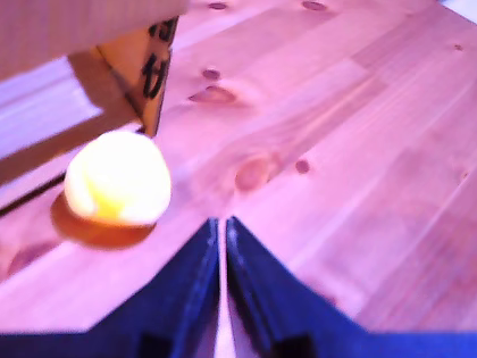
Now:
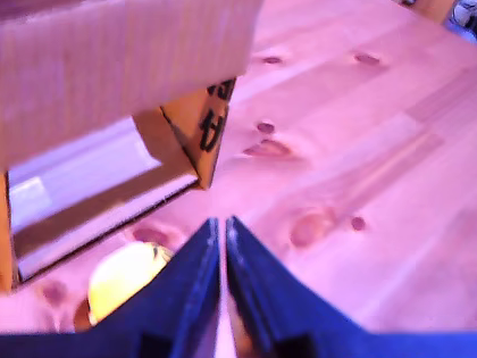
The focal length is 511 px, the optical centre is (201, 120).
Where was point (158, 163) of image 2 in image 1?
[100, 111]
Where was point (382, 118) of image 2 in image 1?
[328, 64]
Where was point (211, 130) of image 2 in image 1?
[154, 75]
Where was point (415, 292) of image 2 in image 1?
[357, 231]
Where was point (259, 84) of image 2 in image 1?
[204, 30]
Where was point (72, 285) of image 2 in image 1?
[5, 237]
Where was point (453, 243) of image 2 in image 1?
[395, 183]
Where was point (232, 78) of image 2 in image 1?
[173, 18]
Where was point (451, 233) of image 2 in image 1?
[393, 174]
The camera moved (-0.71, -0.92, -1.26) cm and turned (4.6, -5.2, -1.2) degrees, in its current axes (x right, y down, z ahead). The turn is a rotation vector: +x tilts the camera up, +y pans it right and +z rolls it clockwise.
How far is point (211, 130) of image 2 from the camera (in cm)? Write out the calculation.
Same point in image 1: (154, 75)
Lens distortion: small
Without the rotation = (154, 75) rotated by (-4.6, 5.2, 1.2) degrees = (201, 116)
Shift in y = 116 − 130 = -14 px
Pixels from centre = 116 − 120 = -4 px
Depth = (focal length × move down − pixels from centre × move ahead) ÷ shift = (511 × (-0.92) − (-4) × (-1.26)) ÷ (-14) = (-470.12 − 5.04) ÷ (-14) = -475.16 ÷ (-14) = 33.9 cm
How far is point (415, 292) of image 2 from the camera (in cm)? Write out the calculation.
Same point in image 1: (357, 231)
Lens distortion: small
Without the rotation = (357, 231) rotated by (-4.6, 5.2, 1.2) degrees = (410, 283)
Shift in y = 283 − 292 = -9 px, too small to triangulate
Estimated depth ≈ 33.0 cm
